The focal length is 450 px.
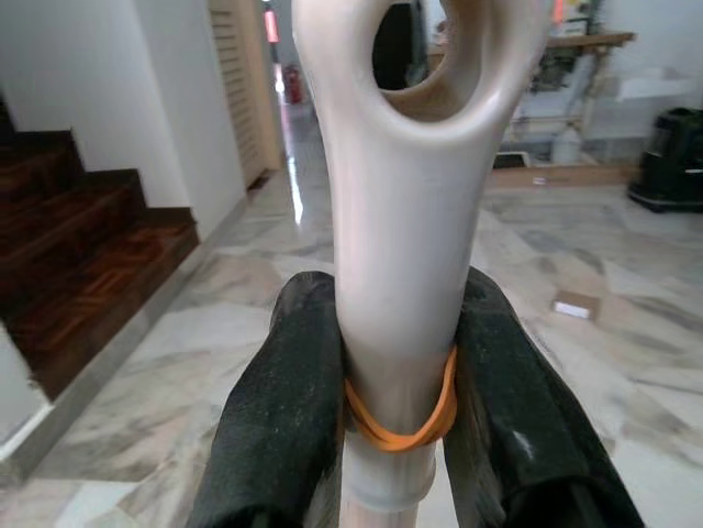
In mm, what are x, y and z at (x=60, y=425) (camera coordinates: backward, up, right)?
(-1050, -383, -698)

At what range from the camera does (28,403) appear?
3.218 feet

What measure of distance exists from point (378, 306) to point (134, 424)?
120.9cm

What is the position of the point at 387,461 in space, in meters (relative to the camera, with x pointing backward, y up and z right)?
(-0.085, -0.038, 0.006)

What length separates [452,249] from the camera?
0.06 metres

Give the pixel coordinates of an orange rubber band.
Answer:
[402,441]

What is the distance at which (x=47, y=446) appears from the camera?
1016 millimetres

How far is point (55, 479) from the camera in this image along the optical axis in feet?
3.16

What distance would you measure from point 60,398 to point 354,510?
1.21 meters

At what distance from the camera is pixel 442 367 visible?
0.240 ft

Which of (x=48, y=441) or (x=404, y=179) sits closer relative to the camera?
(x=404, y=179)

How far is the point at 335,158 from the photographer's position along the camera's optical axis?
6.1cm

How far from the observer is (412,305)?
6.5 centimetres

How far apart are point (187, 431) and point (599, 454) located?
1.13 m

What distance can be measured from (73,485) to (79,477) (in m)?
0.02

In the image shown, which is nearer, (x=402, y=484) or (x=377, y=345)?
(x=377, y=345)

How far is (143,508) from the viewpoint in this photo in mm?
896

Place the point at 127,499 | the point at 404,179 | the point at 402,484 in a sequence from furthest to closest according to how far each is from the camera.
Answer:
the point at 127,499
the point at 402,484
the point at 404,179
